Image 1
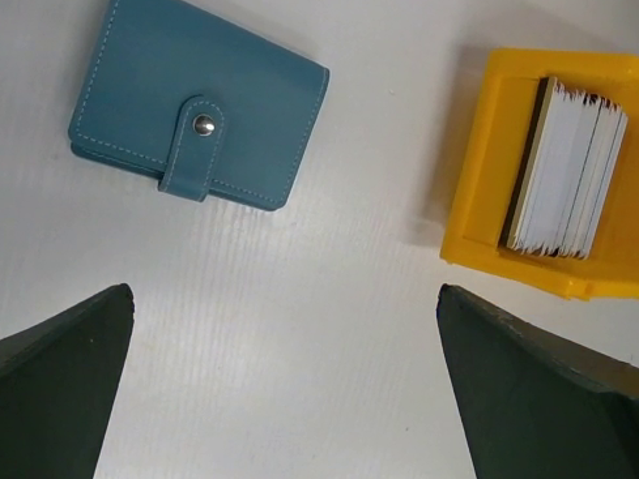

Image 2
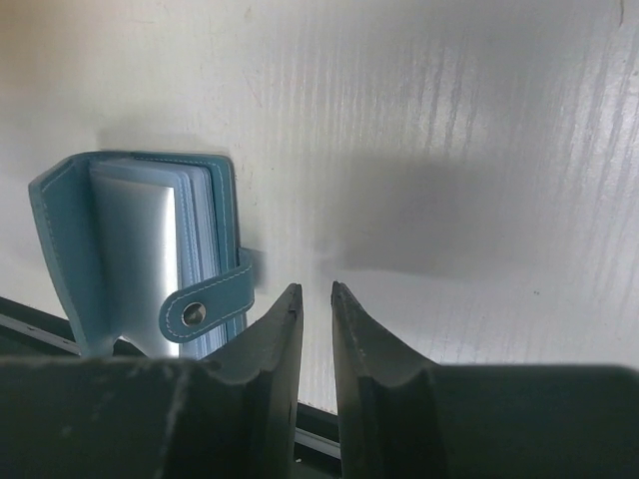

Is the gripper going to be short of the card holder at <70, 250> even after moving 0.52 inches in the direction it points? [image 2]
Yes
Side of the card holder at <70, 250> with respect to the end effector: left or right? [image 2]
Left
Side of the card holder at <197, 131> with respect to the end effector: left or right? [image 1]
Left
